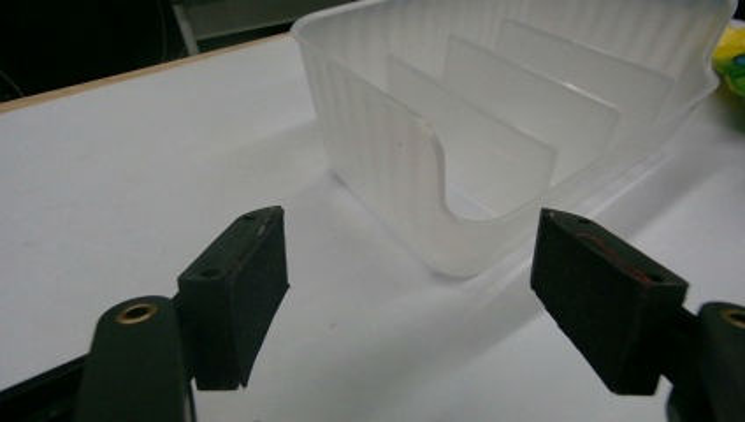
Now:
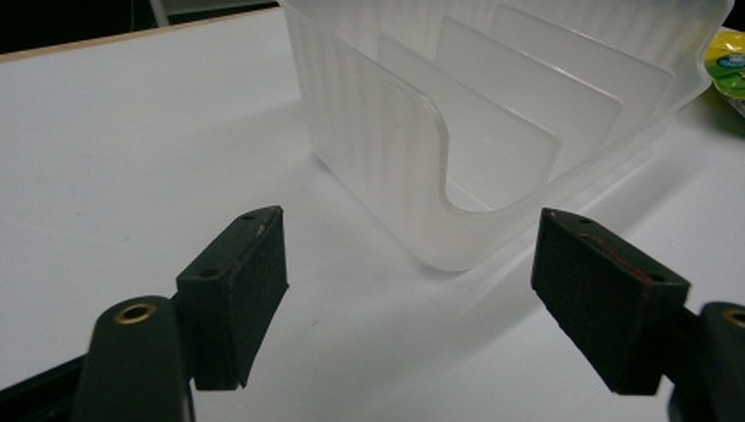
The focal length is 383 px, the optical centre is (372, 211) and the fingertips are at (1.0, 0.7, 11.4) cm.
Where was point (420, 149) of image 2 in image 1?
[420, 165]
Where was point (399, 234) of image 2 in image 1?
[410, 243]
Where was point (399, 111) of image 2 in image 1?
[401, 131]
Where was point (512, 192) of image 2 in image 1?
[517, 200]
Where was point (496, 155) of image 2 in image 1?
[499, 165]
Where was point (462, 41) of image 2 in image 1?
[467, 58]
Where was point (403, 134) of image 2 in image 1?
[405, 151]
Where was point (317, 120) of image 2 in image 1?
[332, 139]
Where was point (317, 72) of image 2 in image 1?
[329, 97]
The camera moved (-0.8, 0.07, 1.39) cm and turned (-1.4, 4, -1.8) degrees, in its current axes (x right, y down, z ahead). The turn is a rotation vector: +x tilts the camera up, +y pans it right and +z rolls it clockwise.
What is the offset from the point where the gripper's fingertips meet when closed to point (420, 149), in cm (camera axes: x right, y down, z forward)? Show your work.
In image 1: (420, 165)
Lens distortion: small
Without the rotation = (420, 165) rotated by (1.4, -4, 1.8) degrees = (395, 157)
Shift in x = 395 − 420 = -25 px
Pixels from centre = 395 − 372 = 23 px
Depth = (focal length × move right − pixels from centre × move ahead) ÷ shift = (383 × (-0.8) − 23 × 1.39) ÷ (-25) = (-306.4 − 31.97) ÷ (-25) = -338.37 ÷ (-25) = 13.5 cm
Right of the camera = (x − centre x) × depth ÷ focal length = (420 − 372) × 13.5 ÷ 383 = 1.7 cm
Down from the camera = (y − centre y) × depth ÷ focal length = (149 − 211) × 13.5 ÷ 383 = -2.2 cm
Offset = (right, down, depth) − fingertips = (1.7, -2.2, 13.5) − (1.0, 0.7, 11.4) = (0.7, -2.9, 2.1) cm
Between the fingers? no
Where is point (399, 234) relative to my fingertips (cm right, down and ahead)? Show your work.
In image 1: (410, 243)
Lens distortion: small
Without the rotation = (410, 243) rotated by (1.4, -4, 1.8) degrees = (382, 234)
Shift in x = 382 − 399 = -17 px
Pixels from centre = 382 − 372 = 10 px
Depth = (focal length × move right − pixels from centre × move ahead) ÷ shift = (383 × (-0.8) − 10 × 1.39) ÷ (-17) = (-306.4 − 13.9) ÷ (-17) = -320.3 ÷ (-17) = 18.8 cm
Right of the camera = (x − centre x) × depth ÷ focal length = (399 − 372) × 18.8 ÷ 383 = 1.3 cm
Down from the camera = (y − centre y) × depth ÷ focal length = (234 − 211) × 18.8 ÷ 383 = 1.1 cm
Offset = (right, down, depth) − fingertips = (1.3, 1.1, 18.8) − (1.0, 0.7, 11.4) = (0.3, 0.4, 7.4) cm
Between the fingers? no
